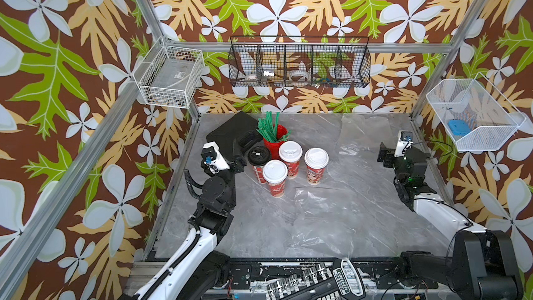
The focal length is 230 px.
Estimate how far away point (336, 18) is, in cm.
87.4
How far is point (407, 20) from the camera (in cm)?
88.0
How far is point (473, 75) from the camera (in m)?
0.854
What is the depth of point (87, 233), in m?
0.604
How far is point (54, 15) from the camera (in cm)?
52.1
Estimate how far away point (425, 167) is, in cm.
64.6
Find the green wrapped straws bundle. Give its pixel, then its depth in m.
(269, 130), 0.970 m
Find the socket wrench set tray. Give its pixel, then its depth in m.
(318, 288), 0.727 m
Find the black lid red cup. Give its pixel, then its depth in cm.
(258, 155), 84.9 cm
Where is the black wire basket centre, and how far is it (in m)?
(317, 60), 0.977 m
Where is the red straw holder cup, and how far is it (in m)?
(281, 130), 0.988 m
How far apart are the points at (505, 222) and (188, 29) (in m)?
1.303
